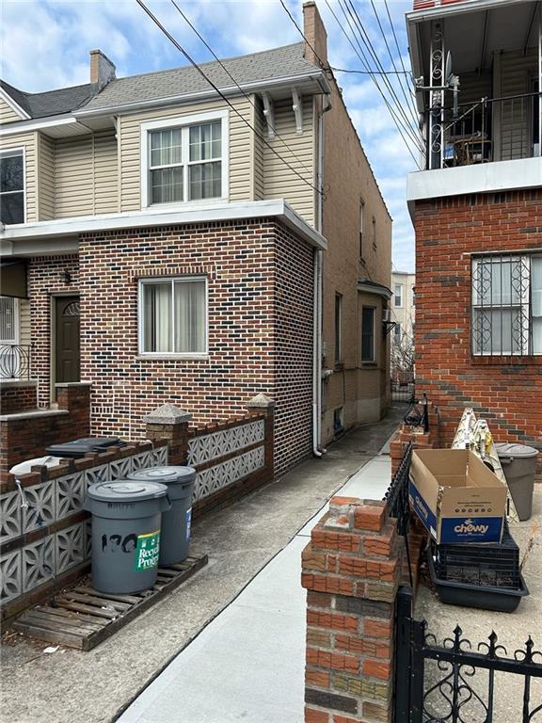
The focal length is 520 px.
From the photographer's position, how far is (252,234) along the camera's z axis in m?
8.37

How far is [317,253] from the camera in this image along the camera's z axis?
411 inches

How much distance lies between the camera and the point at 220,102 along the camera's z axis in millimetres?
10477

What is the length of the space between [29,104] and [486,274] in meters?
12.4

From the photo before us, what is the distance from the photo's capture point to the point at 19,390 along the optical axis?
10.5 metres

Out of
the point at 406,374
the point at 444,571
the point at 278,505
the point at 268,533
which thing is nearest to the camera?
the point at 444,571

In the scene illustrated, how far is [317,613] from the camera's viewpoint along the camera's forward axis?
87.4 inches

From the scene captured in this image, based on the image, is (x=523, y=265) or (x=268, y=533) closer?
(x=268, y=533)

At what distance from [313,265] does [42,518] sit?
770 centimetres

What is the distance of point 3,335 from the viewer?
38.1ft

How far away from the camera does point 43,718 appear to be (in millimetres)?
2729

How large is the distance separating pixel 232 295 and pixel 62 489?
16.7 ft

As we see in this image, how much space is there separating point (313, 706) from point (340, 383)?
10.9 metres

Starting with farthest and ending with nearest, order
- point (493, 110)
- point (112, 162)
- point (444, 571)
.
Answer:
point (112, 162), point (493, 110), point (444, 571)

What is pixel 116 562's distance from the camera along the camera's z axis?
393 cm

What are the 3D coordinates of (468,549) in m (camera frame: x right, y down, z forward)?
(1.46, 1.39, 3.84)

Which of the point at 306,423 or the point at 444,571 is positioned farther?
the point at 306,423

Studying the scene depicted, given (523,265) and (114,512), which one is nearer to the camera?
(114,512)

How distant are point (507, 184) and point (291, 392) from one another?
4635mm

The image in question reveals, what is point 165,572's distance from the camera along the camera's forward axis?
4406 millimetres

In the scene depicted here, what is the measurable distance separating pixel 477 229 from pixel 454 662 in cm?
652

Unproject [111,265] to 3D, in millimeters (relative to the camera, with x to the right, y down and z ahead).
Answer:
(-2857, -1728, 9289)

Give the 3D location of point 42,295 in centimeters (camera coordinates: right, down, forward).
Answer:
(-480, -140, 1091)
